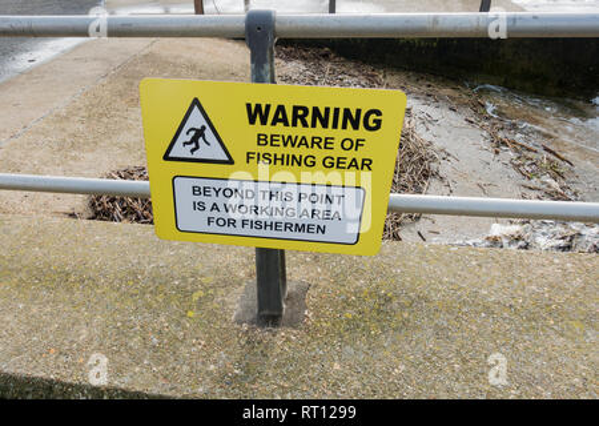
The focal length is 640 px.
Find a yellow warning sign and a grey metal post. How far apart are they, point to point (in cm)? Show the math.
Yellow warning sign: pixel (270, 164), depth ≈ 147.4 cm
Grey metal post: pixel (266, 256), depth ≈ 161.2 cm
Difference across the image ≈ 22.1 cm
Depth difference = 161.2 - 147.4 = 13.8 cm
Total distance = √(difference across the image² + depth difference²) = √(22.1² + 13.8²) = 26.1 cm
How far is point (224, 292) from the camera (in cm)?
180.0
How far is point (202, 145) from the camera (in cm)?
147.7
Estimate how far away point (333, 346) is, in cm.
163.7
